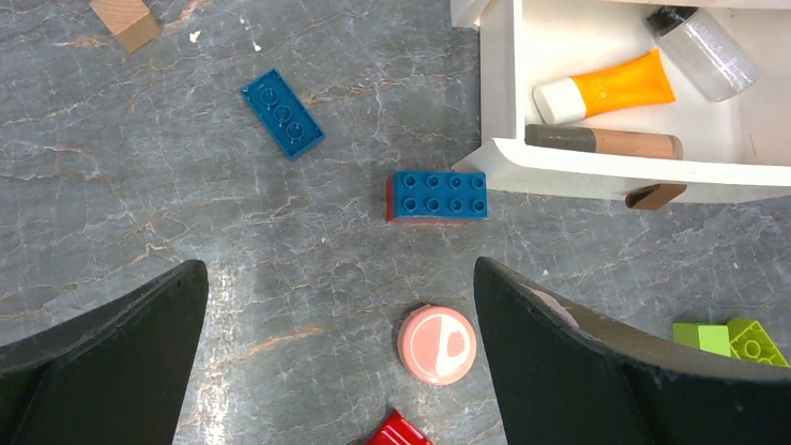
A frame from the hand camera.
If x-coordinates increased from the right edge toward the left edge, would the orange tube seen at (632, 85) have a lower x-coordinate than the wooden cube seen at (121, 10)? Yes.
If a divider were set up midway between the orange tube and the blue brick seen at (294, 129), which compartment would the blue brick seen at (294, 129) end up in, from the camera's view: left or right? Left.
